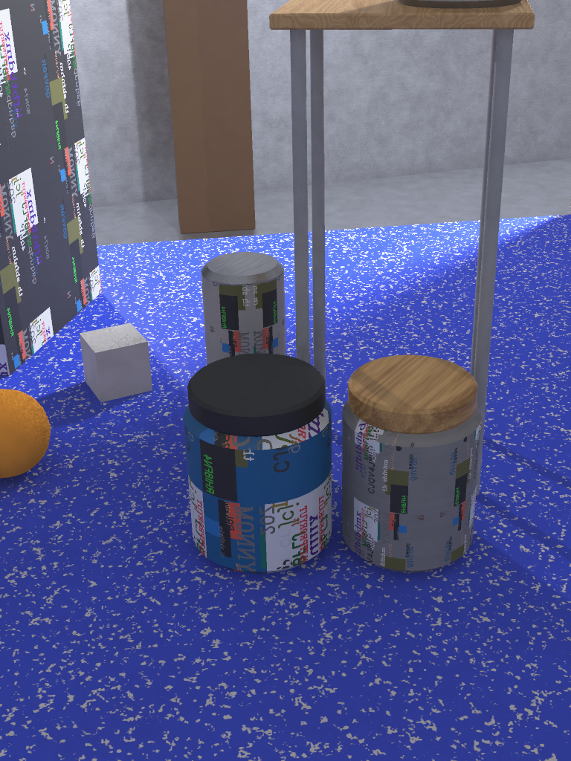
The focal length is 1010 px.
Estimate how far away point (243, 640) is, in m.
0.524
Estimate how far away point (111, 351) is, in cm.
75.5
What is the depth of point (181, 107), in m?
3.289
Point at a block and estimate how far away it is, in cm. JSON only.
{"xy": [116, 362], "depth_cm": 76.0}
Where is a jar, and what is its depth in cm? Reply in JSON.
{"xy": [410, 462], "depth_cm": 53.3}
